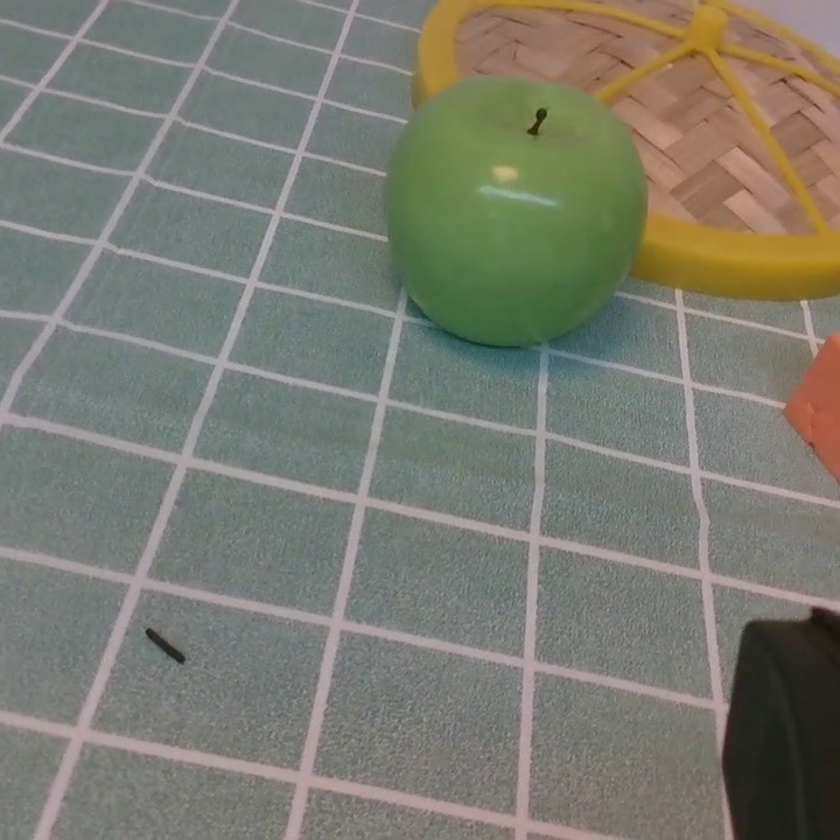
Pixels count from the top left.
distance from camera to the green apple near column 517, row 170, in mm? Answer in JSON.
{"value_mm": 281}
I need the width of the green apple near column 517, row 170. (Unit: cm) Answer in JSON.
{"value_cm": 7.3}
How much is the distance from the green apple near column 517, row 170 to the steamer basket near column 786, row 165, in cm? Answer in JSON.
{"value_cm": 16.0}
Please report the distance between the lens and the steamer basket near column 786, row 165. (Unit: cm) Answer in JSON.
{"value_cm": 39.2}
